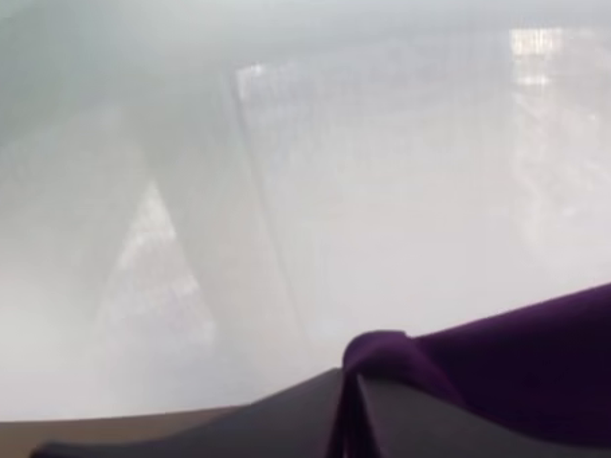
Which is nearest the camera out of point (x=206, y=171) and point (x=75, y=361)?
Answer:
point (x=206, y=171)
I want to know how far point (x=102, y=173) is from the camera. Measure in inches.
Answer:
12.1
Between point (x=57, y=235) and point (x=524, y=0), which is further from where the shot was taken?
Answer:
point (x=57, y=235)
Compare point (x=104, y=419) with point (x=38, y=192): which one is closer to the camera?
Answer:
point (x=104, y=419)
